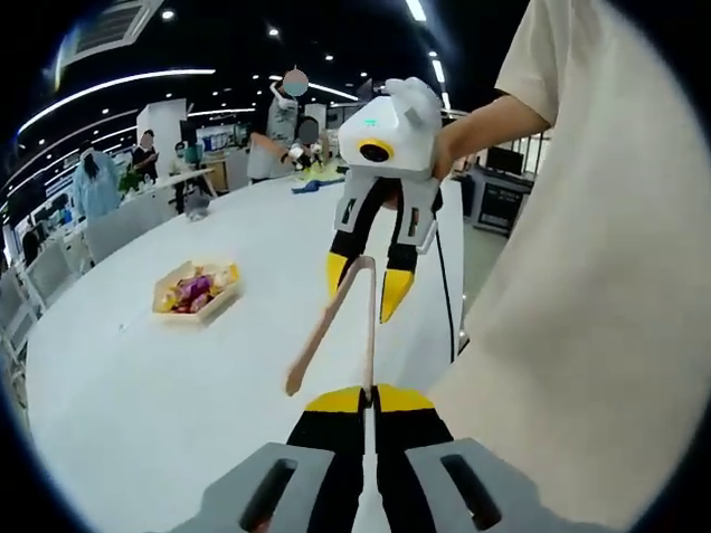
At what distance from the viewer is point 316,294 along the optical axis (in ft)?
1.411

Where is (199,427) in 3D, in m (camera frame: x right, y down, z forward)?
(-0.194, 0.195, 0.193)

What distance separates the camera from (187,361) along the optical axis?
274 millimetres

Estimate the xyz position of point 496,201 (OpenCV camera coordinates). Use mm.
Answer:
(1723, -811, 2458)

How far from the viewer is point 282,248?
0.582m

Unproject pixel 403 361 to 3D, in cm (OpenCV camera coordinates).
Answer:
(6.6, 13.2, 30.7)

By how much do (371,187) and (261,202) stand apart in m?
0.862

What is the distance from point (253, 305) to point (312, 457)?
38.7 centimetres

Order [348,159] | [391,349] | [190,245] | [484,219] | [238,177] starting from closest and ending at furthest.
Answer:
1. [348,159]
2. [391,349]
3. [190,245]
4. [484,219]
5. [238,177]

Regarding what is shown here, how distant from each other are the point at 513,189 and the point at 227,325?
3039 mm

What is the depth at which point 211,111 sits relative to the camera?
394.0cm

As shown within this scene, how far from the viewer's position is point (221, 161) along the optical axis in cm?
361.5

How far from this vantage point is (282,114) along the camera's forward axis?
1229 millimetres

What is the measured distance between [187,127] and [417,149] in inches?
165.59

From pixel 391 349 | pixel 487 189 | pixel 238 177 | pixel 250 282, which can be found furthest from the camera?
pixel 238 177

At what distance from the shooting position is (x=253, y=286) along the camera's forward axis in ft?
1.453

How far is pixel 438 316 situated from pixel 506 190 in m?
2.756

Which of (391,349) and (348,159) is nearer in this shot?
(348,159)

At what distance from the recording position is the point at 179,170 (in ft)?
9.090

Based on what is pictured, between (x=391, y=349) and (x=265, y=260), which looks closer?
(x=391, y=349)

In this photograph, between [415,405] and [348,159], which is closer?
[415,405]

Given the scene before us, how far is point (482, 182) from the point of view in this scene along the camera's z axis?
2.485m

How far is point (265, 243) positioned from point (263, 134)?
3.463 feet
